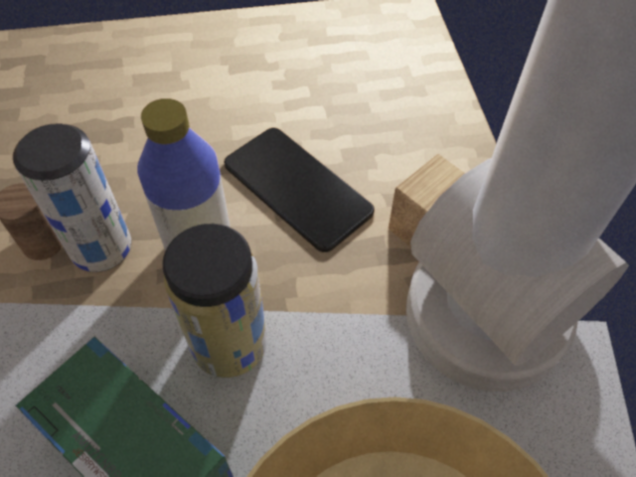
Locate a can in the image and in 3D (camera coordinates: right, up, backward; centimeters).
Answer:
(74, 195), at (-17.6, 3.1, -46.3)

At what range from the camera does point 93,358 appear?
439mm

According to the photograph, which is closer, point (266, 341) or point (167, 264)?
point (167, 264)

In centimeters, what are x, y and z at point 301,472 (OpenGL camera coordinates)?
(-1.1, -16.4, -44.6)

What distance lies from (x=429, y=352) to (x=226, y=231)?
19.1cm

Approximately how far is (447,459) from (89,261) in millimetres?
326

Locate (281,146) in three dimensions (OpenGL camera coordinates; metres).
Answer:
(-0.035, 0.090, -0.622)

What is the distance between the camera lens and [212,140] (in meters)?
0.637

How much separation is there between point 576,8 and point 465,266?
0.200 meters

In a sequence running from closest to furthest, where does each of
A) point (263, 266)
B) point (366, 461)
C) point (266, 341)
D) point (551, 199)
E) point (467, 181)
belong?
point (551, 199), point (467, 181), point (366, 461), point (266, 341), point (263, 266)

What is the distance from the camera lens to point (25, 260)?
55.8 cm

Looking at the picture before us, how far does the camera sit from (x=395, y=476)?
45.5 centimetres

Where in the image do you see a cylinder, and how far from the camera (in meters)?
[26, 223], 0.515 meters

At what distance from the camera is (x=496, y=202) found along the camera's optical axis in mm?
373

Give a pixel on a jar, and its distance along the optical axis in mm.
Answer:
(217, 298), 392 mm

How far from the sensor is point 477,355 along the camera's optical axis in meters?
0.474

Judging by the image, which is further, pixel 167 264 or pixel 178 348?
pixel 178 348

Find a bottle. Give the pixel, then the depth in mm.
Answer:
(178, 172), 442 mm

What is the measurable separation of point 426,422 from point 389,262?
15.6 cm

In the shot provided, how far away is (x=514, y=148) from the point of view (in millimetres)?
337

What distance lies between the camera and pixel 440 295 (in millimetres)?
501
